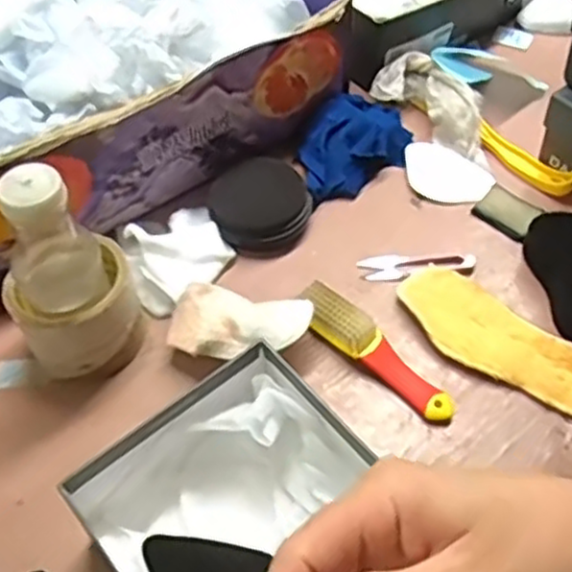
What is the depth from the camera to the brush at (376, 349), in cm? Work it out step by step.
Edges: (301, 295), (454, 414)
True size across the view ≈ 15.7 cm
Apparent size = sqrt((454 - 301)^2 + (414 - 295)^2) = 194 px
Focal length ≈ 750 px
Distance = focal length * true size / apparent size = 750 * 15.7 / 194 = 60.7 cm
